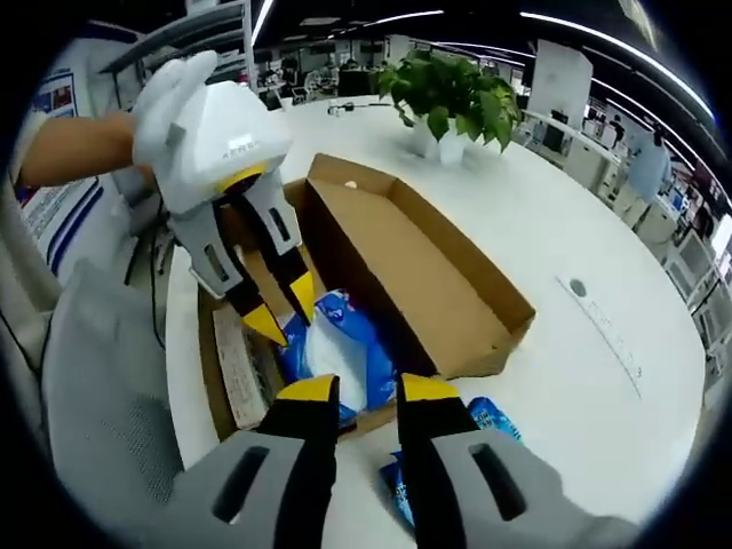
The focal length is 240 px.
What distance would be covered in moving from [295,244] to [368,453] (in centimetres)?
19.3

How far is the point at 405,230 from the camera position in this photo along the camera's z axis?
1.036 feet

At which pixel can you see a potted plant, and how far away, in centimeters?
(452, 97), 38.7 centimeters

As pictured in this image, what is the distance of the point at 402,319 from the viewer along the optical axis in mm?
172

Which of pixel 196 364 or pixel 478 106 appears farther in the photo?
pixel 478 106

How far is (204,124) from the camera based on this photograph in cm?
7.4

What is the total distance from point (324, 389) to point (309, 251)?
0.866ft

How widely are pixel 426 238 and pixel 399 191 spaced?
0.325 ft

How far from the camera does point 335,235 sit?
254 millimetres

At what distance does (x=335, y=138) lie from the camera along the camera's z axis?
0.67 meters

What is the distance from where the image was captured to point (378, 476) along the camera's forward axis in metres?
0.16

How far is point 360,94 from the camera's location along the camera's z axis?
2.21 metres

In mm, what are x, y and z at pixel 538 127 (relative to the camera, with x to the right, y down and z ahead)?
(2974, -2487, 2855)

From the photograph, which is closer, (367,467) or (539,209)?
(367,467)

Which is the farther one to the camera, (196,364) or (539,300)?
(539,300)

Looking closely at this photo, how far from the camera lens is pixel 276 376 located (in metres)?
0.20

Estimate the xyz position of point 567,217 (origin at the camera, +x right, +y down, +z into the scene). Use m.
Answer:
(0.480, -0.125, 0.419)

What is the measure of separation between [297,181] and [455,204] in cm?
28.7

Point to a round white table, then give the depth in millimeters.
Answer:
[549, 216], 415 millimeters
